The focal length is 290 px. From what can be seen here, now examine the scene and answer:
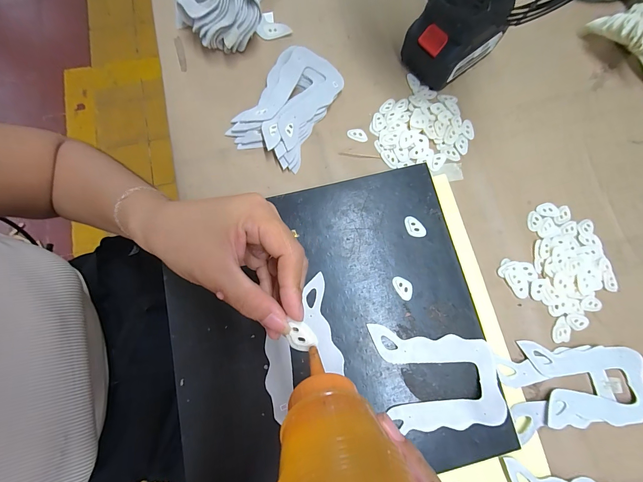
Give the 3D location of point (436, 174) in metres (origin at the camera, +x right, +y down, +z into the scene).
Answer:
(0.141, -0.082, 0.359)

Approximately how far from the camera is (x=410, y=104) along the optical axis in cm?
37.3

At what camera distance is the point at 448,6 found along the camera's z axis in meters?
0.320

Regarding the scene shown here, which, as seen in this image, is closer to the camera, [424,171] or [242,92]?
[424,171]

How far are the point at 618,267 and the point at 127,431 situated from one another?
60.4 cm

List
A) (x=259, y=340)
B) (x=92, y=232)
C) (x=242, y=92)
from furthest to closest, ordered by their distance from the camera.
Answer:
(x=92, y=232) > (x=242, y=92) > (x=259, y=340)

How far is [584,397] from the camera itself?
0.300 meters

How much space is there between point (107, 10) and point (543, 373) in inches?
74.15

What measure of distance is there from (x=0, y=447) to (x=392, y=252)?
31.8 centimetres

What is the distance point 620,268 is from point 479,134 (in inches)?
8.74

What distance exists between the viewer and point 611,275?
327mm

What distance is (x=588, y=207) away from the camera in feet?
1.149

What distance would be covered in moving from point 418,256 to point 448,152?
0.147m

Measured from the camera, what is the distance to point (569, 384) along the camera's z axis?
0.303 m

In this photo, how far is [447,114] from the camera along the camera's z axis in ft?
1.199

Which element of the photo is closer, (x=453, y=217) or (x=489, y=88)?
(x=453, y=217)

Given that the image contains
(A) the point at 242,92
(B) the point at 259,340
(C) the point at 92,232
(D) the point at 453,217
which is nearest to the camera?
(B) the point at 259,340

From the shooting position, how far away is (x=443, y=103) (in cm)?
37.4

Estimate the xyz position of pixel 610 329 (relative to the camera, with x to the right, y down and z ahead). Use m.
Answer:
(0.315, 0.096, 0.320)

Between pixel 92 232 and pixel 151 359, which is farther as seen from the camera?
pixel 92 232

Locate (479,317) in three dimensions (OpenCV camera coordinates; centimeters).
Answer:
(16.1, 7.9, 30.0)

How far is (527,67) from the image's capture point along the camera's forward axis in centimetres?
38.8

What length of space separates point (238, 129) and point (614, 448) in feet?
1.734
